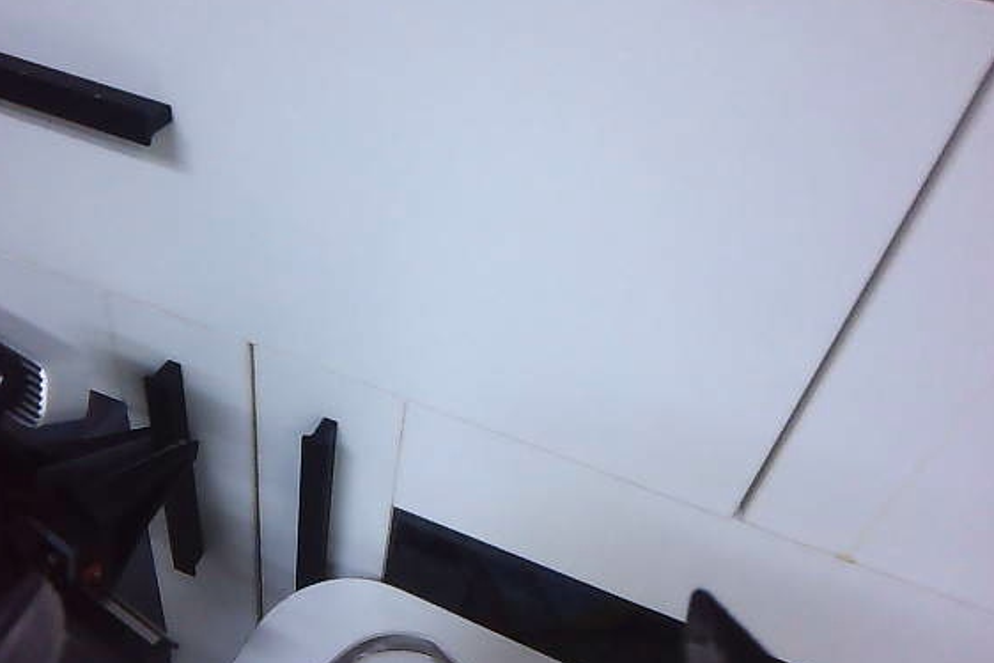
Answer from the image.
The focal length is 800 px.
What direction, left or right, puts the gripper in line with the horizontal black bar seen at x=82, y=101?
left
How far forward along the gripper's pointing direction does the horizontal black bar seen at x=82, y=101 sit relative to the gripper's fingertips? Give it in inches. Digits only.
7.7
